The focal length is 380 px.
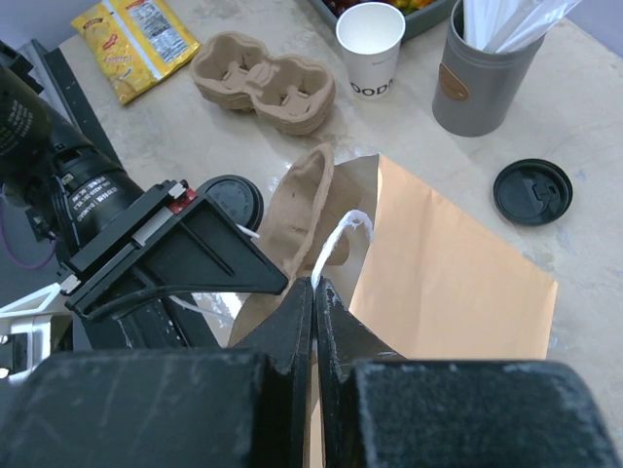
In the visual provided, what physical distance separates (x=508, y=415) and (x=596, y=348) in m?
0.522

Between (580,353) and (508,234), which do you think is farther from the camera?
(508,234)

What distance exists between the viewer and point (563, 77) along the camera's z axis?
55.4 centimetres

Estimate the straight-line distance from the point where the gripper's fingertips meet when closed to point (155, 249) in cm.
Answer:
12.9

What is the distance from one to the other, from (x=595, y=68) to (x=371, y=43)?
1.094 ft

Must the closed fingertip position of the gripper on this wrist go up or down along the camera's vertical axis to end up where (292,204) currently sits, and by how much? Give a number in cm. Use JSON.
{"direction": "up", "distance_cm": 4.8}

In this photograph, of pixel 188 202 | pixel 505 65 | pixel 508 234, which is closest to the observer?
pixel 188 202

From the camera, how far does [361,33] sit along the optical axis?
1.695 feet

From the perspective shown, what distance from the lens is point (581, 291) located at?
0.460 m

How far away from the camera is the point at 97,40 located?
2.212ft

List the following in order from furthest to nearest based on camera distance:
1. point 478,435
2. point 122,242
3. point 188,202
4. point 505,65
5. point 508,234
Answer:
1. point 508,234
2. point 505,65
3. point 188,202
4. point 122,242
5. point 478,435

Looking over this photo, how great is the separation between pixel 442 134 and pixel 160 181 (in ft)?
1.422

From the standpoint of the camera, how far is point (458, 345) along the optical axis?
228 millimetres

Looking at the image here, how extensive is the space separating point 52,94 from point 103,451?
854mm

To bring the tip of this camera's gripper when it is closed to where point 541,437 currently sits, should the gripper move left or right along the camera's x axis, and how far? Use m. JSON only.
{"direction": "right", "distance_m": 0.019}

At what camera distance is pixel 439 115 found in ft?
1.788

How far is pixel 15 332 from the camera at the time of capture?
22.3 centimetres

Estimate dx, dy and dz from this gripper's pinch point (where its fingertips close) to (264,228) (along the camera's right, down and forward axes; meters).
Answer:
(-0.047, -0.028, 0.188)

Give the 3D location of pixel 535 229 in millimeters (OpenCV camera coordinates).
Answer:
(280, -13, 491)

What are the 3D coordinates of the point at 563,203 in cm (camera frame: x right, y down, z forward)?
(30.9, -4.6, 48.0)

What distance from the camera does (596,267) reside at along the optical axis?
1.528ft

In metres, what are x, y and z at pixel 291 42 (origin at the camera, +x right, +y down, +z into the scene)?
(-0.047, -0.335, 0.646)

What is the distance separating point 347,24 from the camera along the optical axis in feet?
1.666

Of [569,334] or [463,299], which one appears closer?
[463,299]

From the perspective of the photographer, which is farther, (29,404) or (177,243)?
(177,243)

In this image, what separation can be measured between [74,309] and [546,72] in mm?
653

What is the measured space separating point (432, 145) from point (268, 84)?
0.823 ft
